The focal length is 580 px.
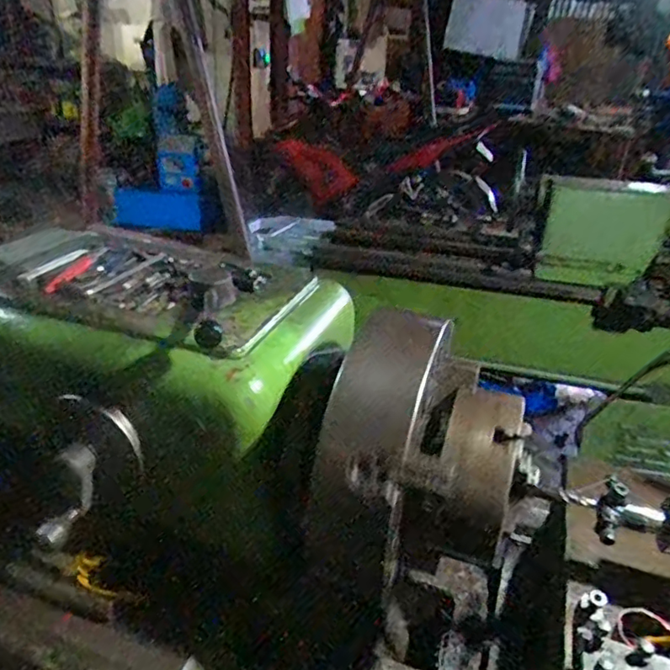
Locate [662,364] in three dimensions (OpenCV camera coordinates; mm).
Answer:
(1054, 96, 1858)

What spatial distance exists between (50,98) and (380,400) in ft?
7.315

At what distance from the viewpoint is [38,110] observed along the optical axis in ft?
7.644

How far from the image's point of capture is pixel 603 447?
1844mm

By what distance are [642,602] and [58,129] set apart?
2481mm

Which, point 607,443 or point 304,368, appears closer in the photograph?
point 304,368

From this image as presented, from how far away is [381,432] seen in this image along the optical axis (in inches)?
32.68

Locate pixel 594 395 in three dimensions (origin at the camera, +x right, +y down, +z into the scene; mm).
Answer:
(940, 218, 2085)

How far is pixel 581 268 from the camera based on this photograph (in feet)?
5.219

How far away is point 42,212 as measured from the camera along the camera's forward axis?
2.460 metres

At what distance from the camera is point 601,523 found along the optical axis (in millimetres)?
746

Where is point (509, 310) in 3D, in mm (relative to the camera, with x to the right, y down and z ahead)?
(565, -80, 1865)

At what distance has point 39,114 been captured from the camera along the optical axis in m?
2.336

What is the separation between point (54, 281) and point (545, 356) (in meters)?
1.582

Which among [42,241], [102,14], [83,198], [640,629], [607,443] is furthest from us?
[83,198]

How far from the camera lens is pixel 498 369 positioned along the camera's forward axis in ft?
6.943

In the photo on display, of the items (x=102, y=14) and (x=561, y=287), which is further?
(x=102, y=14)

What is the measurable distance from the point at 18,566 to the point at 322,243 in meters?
1.431

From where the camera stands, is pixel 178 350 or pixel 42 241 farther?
pixel 42 241

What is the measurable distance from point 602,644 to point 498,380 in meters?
1.697

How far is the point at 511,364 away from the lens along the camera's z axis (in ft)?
6.661

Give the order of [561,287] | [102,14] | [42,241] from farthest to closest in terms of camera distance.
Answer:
[102,14], [561,287], [42,241]

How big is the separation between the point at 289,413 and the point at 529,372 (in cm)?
139.2
